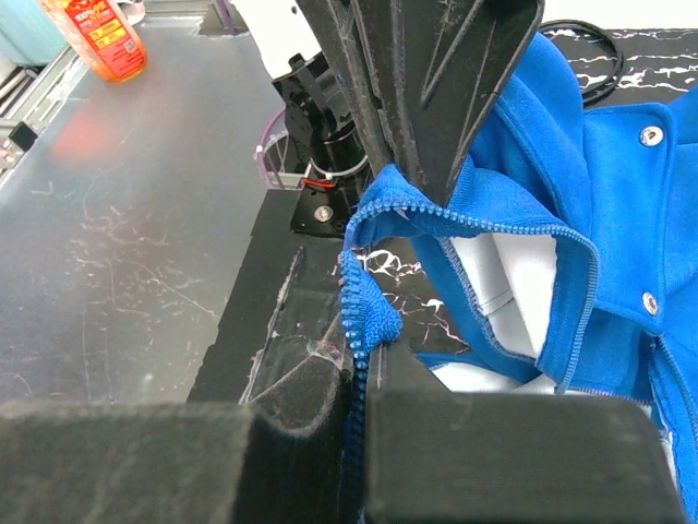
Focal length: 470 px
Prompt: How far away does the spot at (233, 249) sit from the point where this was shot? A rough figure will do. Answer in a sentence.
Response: The distance from the camera to the spot at (233, 249) comes out to 51 centimeters.

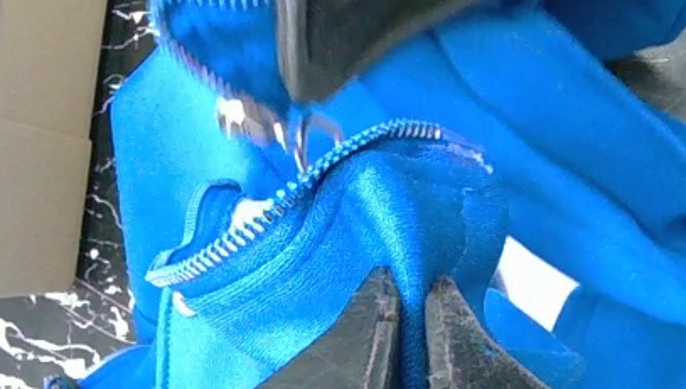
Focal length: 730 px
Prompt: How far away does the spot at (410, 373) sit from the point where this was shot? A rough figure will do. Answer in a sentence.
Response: The distance from the camera to the spot at (410, 373) comes out to 12 centimeters.

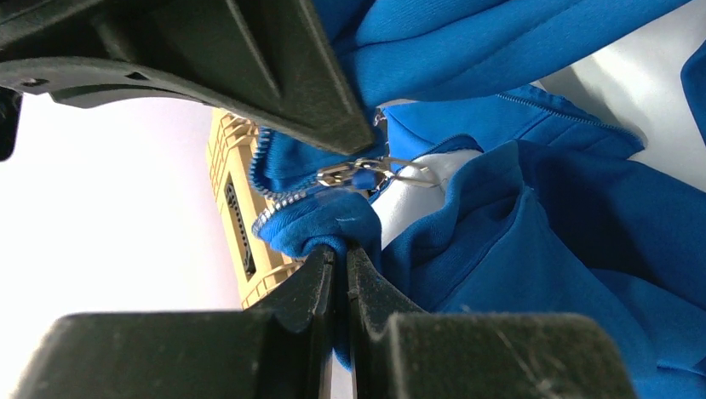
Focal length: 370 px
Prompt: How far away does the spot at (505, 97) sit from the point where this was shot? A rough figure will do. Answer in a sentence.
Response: The distance from the camera to the spot at (505, 97) comes out to 35 centimeters.

